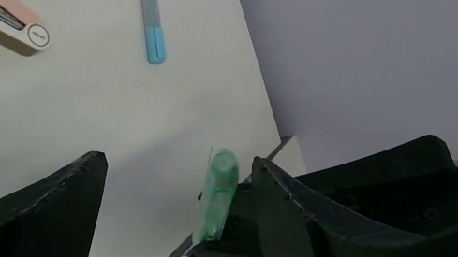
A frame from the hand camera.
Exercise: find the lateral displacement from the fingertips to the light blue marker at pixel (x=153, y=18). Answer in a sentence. The side offset from the fingertips to the light blue marker at pixel (x=153, y=18) works out to 4.6 centimeters left.
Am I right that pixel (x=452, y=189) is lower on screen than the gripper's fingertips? Yes.
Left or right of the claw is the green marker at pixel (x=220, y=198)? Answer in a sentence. For alignment with the green marker at pixel (x=220, y=198), the direction of travel is right.
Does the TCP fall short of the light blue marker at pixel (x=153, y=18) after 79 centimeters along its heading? no
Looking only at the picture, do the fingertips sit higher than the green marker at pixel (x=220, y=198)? Yes.
